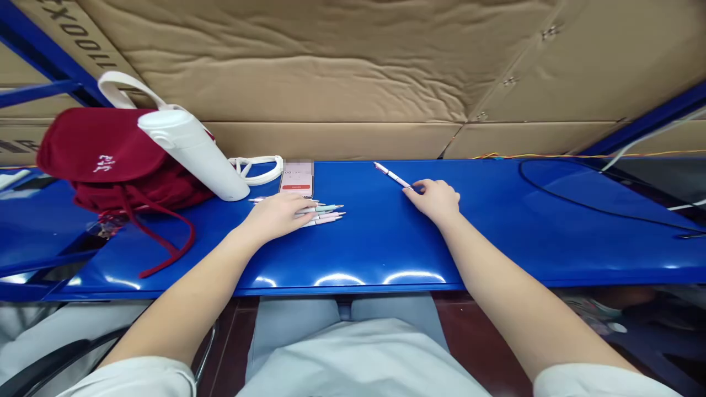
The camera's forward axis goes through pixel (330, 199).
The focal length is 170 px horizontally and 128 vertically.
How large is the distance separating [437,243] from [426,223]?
0.051 m

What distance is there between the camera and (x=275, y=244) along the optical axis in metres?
0.301

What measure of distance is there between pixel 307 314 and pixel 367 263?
0.874ft

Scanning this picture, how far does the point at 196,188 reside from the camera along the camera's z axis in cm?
34.3

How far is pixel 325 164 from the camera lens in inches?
18.51

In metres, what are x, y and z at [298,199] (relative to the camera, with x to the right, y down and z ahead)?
(-0.055, 0.000, 0.298)

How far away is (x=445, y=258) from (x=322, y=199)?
264 mm

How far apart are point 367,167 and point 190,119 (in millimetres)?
365

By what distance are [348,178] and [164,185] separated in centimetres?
35.7

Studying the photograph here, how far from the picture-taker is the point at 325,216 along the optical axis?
1.096 feet

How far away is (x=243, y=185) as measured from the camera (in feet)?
1.257

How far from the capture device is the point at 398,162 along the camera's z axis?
1.638ft

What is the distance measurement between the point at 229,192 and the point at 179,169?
0.092 meters

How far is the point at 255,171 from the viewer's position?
19.13 inches

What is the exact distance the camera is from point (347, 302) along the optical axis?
1.650ft

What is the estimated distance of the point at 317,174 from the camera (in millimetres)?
450

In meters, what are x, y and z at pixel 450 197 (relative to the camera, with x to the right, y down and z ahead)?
(0.225, -0.005, 0.326)

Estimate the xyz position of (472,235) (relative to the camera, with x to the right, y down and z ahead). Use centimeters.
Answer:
(22.0, 7.4, 26.9)
